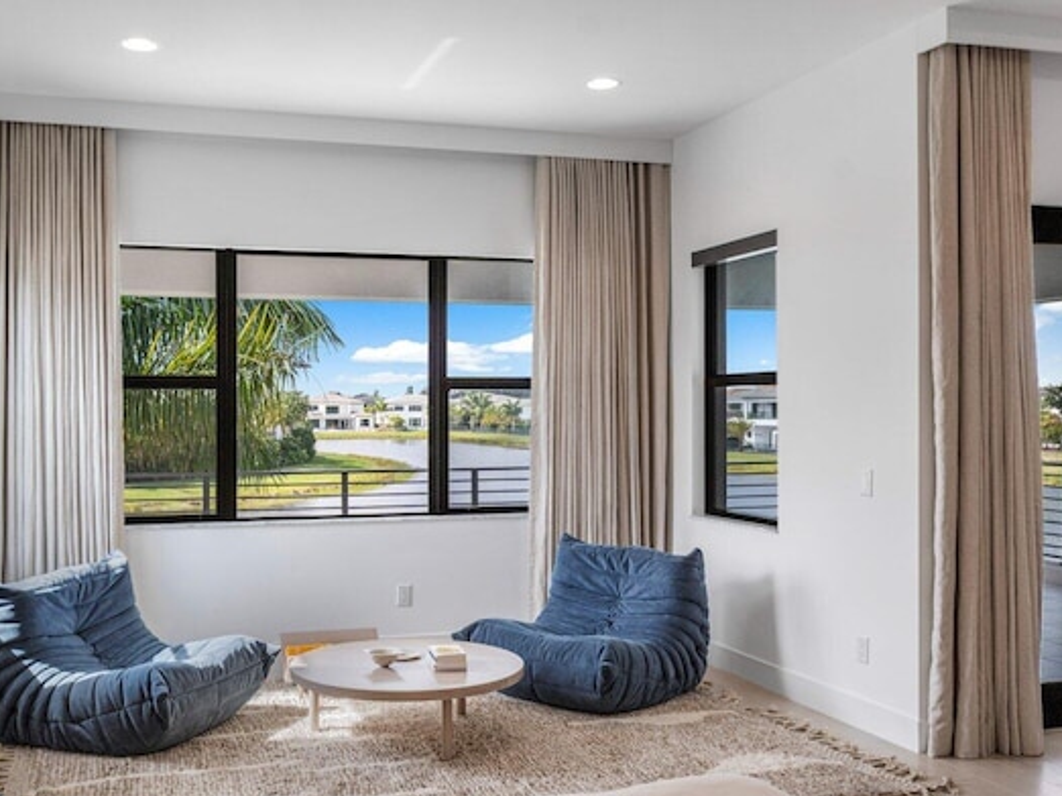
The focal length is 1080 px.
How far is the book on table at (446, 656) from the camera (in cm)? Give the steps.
Opposite edges: (429, 655), (467, 655)
Actual size: about 14.5 cm
Size in pixels = 467 - 429 = 38 px
Distance from the camera = focal length * actual size / size in pixels = 1080 * 14.5 / 38 = 412.1 cm
